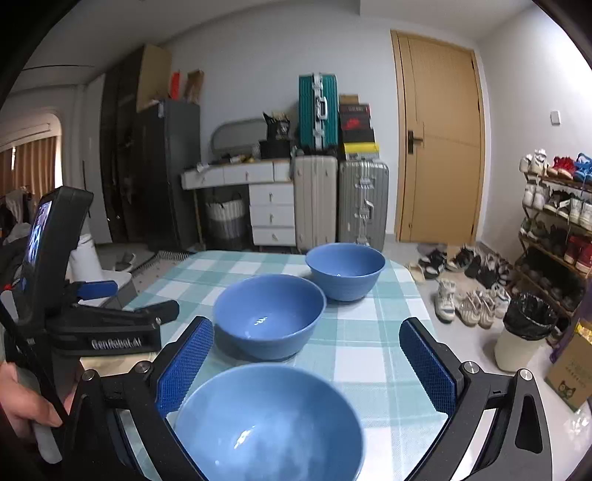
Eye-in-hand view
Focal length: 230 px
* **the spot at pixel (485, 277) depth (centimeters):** 123.1
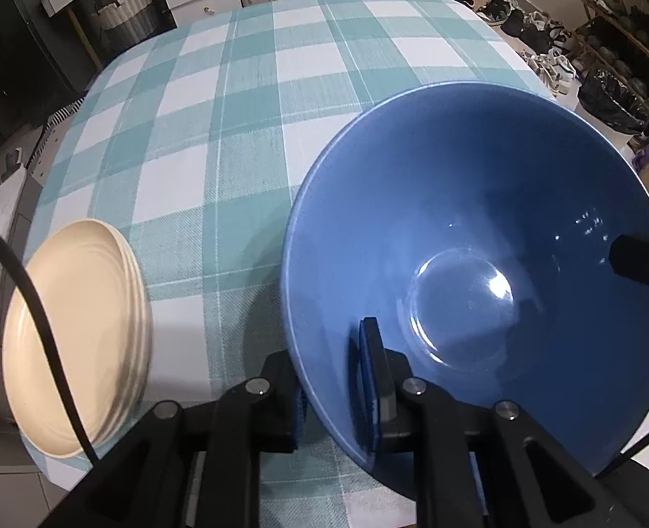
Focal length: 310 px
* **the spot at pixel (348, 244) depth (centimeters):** 12.3
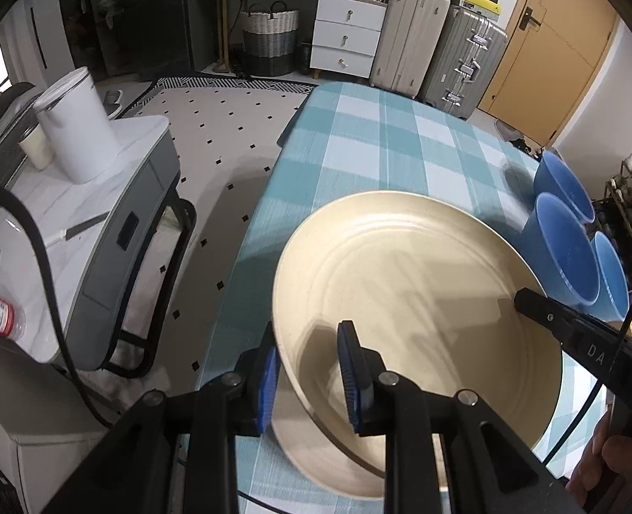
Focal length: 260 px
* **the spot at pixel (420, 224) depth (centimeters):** 18.8
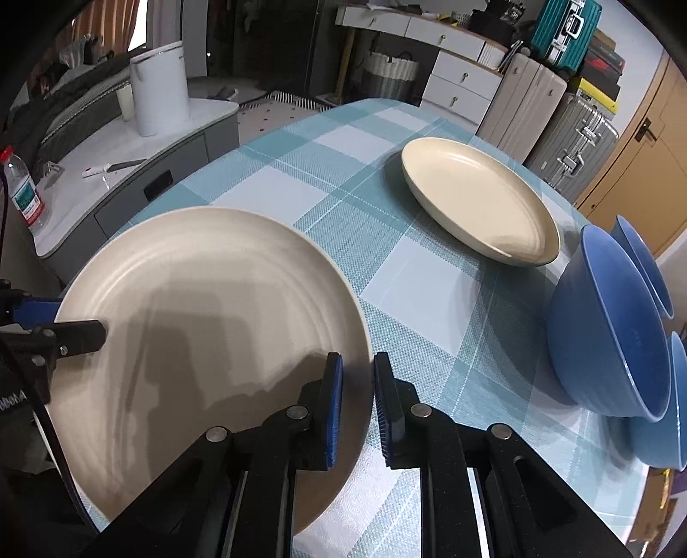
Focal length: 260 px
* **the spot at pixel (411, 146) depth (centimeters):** 24.8
